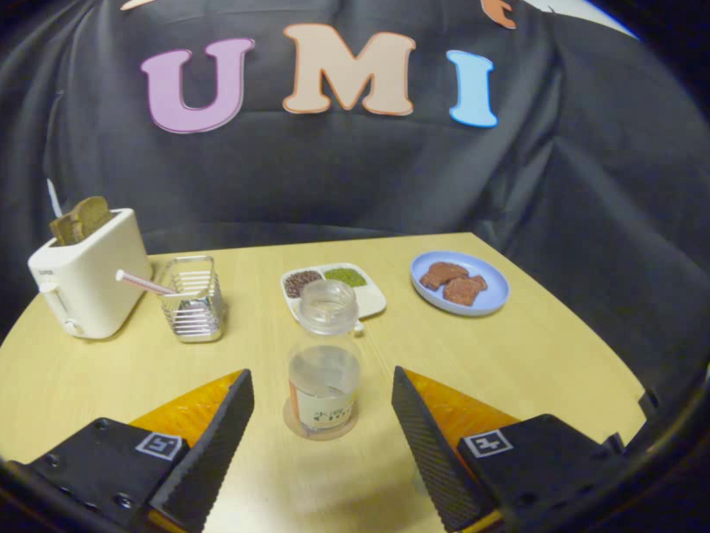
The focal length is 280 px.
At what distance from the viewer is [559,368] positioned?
332 millimetres

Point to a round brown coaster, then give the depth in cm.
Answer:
(292,421), 25.1 cm

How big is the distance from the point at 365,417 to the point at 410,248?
45.7 centimetres

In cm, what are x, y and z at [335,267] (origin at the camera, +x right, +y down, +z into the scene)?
(-3.5, 0.3, 51.5)

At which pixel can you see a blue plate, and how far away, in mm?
(499, 289), 495 mm

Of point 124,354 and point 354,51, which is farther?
point 354,51

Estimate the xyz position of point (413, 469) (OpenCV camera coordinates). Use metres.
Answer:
(0.065, 0.233, 0.211)

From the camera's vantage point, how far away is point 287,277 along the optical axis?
0.469 metres

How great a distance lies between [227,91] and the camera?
510mm

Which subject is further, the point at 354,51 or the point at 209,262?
the point at 354,51

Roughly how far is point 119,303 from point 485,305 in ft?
1.937

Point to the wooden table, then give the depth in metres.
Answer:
(542, 359), 0.354 metres

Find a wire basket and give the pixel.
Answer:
[194, 302]

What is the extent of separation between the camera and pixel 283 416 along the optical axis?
254mm

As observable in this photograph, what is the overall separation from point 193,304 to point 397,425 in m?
0.287

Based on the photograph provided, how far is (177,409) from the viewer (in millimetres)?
85

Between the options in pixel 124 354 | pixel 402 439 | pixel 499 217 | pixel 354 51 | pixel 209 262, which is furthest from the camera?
pixel 499 217

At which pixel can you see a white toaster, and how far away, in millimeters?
[91,285], 247 millimeters

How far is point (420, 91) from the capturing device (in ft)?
2.072

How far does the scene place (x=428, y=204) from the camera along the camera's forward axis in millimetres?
810

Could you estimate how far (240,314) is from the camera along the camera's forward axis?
15.57 inches

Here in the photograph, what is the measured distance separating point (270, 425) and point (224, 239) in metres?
0.599

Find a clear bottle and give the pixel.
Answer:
[324, 356]
